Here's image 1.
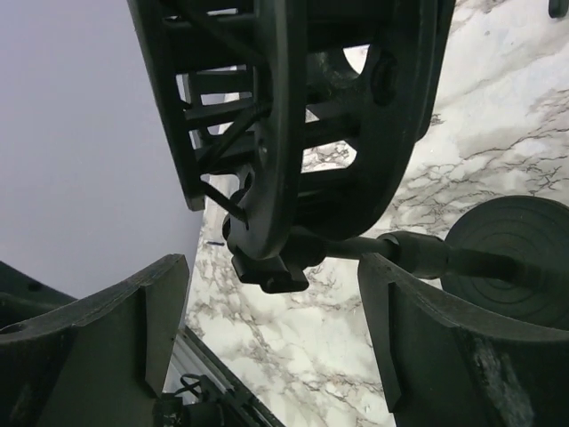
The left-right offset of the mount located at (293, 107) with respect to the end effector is 0.007 m right.
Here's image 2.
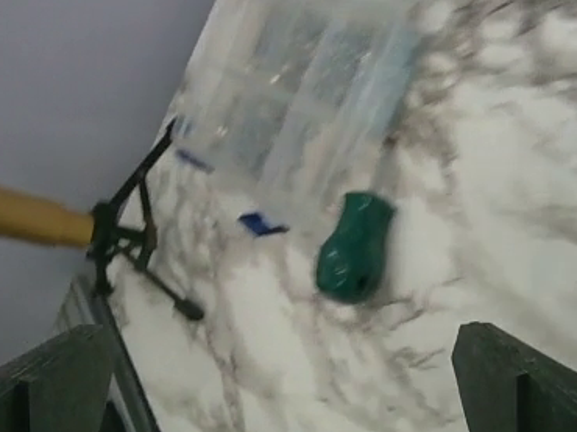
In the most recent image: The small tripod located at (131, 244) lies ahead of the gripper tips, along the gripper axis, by 0.277 m.
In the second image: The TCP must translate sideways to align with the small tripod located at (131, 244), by 0.146 m left.
